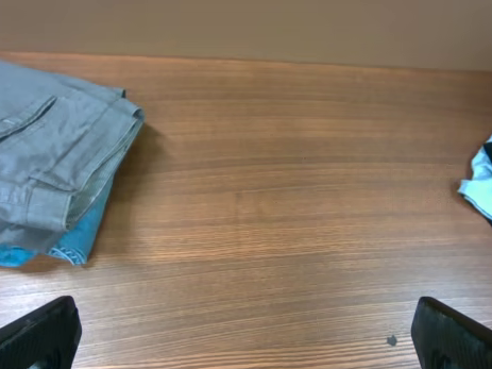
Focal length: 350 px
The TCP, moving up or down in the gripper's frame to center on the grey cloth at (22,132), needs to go 3.9 centimeters down.
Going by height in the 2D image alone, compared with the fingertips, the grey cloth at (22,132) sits higher.
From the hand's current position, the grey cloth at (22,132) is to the left.
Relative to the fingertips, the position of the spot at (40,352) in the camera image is lower.
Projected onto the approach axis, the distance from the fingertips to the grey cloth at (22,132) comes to 31.2 centimeters.
